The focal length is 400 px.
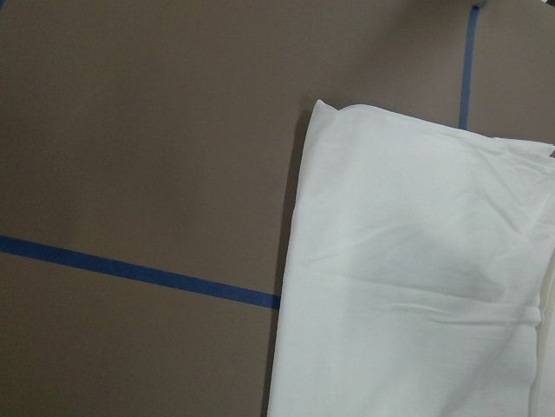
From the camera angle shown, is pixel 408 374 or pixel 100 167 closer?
pixel 100 167

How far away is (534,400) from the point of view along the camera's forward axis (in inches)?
14.00

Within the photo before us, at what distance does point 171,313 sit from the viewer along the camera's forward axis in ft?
0.900

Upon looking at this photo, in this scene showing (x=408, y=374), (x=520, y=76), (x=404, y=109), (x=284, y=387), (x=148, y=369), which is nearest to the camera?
(x=148, y=369)

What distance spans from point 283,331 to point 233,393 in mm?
53

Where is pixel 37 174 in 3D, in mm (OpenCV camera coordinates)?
(-158, -24, 264)

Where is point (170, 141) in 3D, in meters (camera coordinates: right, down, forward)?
(-0.079, -0.051, 0.297)

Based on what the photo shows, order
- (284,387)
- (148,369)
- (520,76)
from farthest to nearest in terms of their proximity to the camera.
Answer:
(520,76) > (284,387) > (148,369)

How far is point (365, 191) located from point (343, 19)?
0.533ft

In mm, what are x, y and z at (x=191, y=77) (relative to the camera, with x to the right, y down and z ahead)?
(-67, -103, 311)

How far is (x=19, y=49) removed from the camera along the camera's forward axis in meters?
0.275

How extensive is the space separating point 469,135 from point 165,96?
0.285 meters

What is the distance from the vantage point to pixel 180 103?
305 millimetres

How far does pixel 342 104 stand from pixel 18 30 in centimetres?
24.9

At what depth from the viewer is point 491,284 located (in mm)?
365

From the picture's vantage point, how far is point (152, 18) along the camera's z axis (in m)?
0.310

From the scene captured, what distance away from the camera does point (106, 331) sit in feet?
0.851

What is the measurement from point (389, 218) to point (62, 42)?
0.932 ft

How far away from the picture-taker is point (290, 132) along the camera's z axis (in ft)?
1.084

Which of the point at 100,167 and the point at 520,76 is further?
the point at 520,76

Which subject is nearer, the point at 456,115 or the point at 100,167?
the point at 100,167

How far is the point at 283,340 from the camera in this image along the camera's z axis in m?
0.293

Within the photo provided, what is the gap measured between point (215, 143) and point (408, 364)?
0.231m
